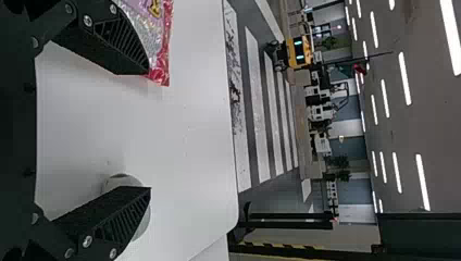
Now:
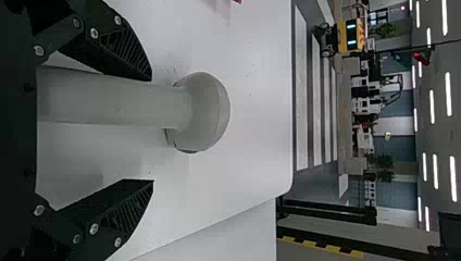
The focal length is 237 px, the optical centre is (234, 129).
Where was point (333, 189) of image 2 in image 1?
[297, 194]
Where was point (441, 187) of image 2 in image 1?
[389, 181]
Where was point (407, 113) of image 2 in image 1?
[355, 116]
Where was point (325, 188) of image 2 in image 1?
[290, 195]
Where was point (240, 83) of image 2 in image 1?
[178, 146]
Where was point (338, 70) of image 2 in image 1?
[291, 82]
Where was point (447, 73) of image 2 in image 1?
[382, 80]
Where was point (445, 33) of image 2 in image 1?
[376, 46]
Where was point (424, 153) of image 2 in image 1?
[373, 152]
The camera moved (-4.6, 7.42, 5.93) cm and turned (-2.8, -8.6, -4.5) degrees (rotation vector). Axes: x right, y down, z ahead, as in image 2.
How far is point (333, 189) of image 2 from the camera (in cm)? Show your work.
Same point in image 1: (297, 194)
Lens distortion: small
Without the rotation = (297, 194) rotated by (2.8, 8.6, 4.5) degrees = (331, 191)
Disparity in x = 331 - 333 = -2 px, too small to triangulate
Depth by eye ≈ 532.0 cm
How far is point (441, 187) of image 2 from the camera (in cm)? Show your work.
Same point in image 1: (389, 181)
Lens distortion: small
Without the rotation = (389, 181) rotated by (2.8, 8.6, 4.5) degrees = (439, 189)
Disparity in x = 439 - 441 = -2 px, too small to triangulate
Depth by eye ≈ 776.1 cm
